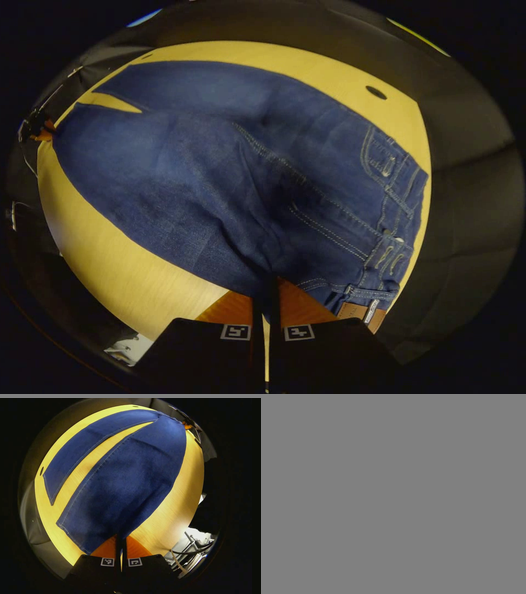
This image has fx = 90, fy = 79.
farther from lens, point column 60, row 461 or the jeans at pixel column 121, row 479 = point column 60, row 461
straight-line distance point column 54, row 509 to the desk at pixel column 173, row 507 (mm) = 301
the desk at pixel column 173, row 507 range from camera (mm) = 153
point column 182, row 498 range from camera (mm) = 153
point column 82, row 466 range from camera (mm) = 181
measured depth of point column 54, row 509 (mm) = 175
estimated depth of point column 167, row 455 (mm) = 158
farther from lens, point column 186, row 524 or point column 57, row 450 = point column 57, row 450
